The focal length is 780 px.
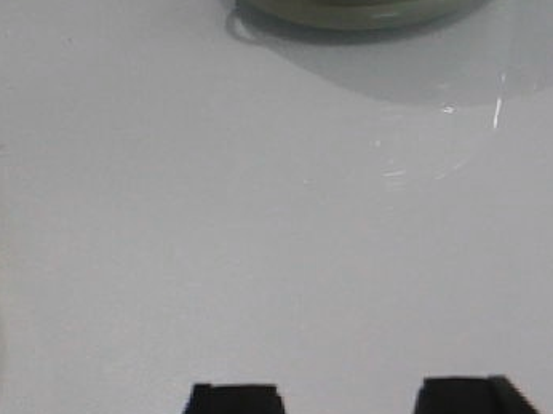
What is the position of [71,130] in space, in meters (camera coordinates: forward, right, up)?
(0.551, -0.139, 0.052)

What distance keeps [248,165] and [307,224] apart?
0.07 meters

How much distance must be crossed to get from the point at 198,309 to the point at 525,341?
0.544 ft

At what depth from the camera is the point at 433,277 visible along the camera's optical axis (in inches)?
16.02

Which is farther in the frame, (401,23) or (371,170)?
(401,23)

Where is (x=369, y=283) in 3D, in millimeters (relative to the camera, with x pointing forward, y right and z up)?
(408, 49, -40)

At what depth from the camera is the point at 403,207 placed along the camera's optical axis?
450 millimetres

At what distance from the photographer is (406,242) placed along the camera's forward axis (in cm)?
42.8

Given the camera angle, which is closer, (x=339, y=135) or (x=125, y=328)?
(x=125, y=328)

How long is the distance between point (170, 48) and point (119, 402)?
320 millimetres

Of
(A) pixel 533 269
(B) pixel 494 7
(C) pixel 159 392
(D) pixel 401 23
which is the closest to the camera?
(C) pixel 159 392

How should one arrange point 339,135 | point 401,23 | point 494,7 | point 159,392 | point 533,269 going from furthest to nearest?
point 494,7, point 401,23, point 339,135, point 533,269, point 159,392

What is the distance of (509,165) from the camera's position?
1.541 ft

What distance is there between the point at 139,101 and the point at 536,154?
0.28m

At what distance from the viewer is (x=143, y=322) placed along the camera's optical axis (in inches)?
16.30

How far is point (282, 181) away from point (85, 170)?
13.0 centimetres

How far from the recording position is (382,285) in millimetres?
406

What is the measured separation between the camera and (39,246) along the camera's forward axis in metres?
0.47

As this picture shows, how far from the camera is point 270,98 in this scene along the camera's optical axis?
55.3 centimetres

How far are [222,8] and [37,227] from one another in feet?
0.87

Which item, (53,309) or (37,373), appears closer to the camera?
(37,373)

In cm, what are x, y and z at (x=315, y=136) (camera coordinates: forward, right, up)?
(51.3, 2.6, 4.6)

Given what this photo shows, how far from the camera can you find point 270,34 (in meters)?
0.62
